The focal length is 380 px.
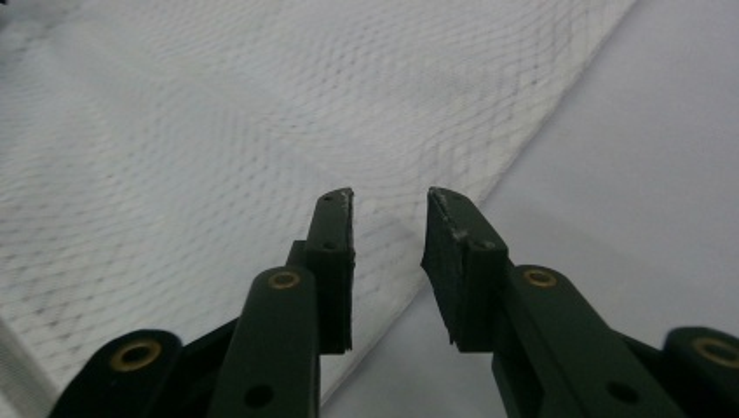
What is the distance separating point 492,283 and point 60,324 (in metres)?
0.166

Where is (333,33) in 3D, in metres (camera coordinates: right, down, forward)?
(-0.017, -0.084, 0.181)

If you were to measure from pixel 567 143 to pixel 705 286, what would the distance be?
0.060 m

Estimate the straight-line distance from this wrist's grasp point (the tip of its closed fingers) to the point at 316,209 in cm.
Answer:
3.0

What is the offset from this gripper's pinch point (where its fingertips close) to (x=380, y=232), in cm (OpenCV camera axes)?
(-0.5, 0.2, 2.5)

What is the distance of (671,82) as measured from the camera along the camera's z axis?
0.138 metres

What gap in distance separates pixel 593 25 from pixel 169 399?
0.188m

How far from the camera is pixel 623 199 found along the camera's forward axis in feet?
0.410

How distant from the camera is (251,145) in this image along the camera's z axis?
6.45 inches

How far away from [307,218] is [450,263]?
0.071m

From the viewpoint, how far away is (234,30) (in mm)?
197

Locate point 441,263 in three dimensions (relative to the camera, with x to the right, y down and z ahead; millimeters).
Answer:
(17, 13, 90)

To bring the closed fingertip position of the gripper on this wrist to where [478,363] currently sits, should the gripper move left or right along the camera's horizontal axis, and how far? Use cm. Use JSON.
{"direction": "right", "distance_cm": 2.4}

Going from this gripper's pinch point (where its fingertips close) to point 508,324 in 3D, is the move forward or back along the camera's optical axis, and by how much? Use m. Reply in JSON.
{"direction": "back", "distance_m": 0.041}

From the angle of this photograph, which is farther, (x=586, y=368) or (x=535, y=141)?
(x=535, y=141)

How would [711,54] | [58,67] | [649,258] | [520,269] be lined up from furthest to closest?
1. [58,67]
2. [711,54]
3. [649,258]
4. [520,269]

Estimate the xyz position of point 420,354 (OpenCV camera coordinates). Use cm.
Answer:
(1.6, 4.6, 11.9)

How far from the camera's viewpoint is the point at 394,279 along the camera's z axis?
0.425 feet

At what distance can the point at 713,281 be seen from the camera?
11.0cm

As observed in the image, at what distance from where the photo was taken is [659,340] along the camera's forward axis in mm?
107

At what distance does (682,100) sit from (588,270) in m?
0.074

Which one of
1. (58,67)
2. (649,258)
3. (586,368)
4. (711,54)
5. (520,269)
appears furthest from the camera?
(58,67)

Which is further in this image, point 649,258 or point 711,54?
point 711,54

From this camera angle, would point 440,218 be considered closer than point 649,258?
Yes

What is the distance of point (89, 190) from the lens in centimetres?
17.6

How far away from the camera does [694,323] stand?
0.107 m

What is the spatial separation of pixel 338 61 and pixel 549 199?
0.109 metres
